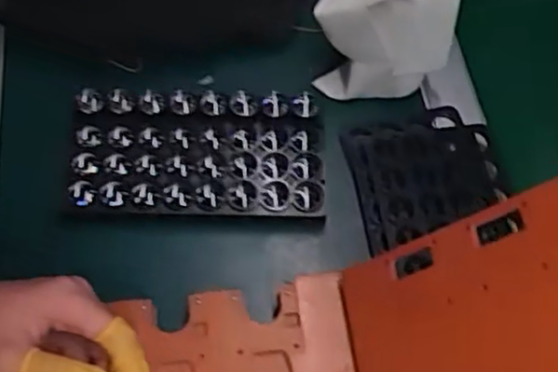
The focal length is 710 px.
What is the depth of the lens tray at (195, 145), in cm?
53.3
